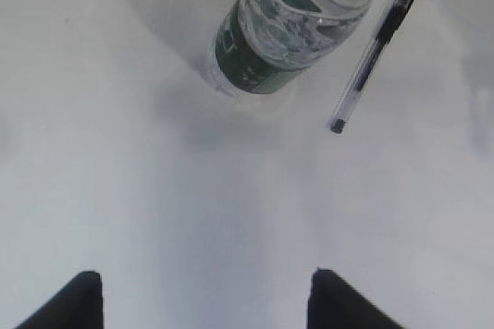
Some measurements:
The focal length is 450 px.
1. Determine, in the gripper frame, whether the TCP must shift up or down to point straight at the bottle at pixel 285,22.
up
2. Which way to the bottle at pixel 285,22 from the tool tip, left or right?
right
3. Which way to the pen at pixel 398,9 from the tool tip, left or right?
right
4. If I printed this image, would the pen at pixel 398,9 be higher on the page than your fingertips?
yes
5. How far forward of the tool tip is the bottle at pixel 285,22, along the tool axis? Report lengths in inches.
5.5
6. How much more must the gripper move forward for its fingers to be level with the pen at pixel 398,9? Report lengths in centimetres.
28.7
